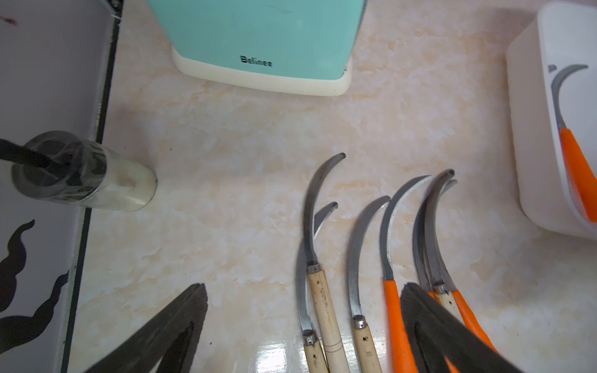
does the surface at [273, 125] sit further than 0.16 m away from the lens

Yes

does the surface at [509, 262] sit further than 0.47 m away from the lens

No

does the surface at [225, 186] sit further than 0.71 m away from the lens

No

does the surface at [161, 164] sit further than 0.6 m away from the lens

No

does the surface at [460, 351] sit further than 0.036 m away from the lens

Yes

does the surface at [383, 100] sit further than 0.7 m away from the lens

No

